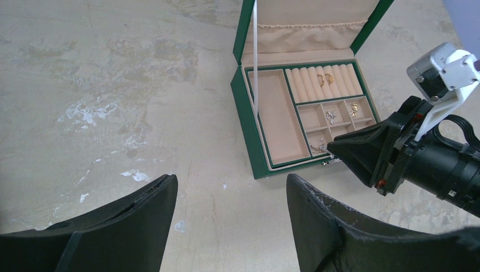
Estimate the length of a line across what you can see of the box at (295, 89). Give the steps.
Real size ≈ 23.8 cm
Edge pixels: (232, 89), (367, 89)
Apparent size = 367 − 232 = 135 px
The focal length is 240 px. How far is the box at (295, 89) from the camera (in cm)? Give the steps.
Depth = focal length × real size ÷ apparent size = 240 × 23.8 ÷ 135 = 42.3 cm
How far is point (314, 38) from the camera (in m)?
0.39
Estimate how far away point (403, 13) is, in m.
0.61
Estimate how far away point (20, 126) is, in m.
0.32
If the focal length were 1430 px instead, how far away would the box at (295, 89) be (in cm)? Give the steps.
Depth = focal length × real size ÷ apparent size = 1430 × 23.8 ÷ 135 = 252.1 cm
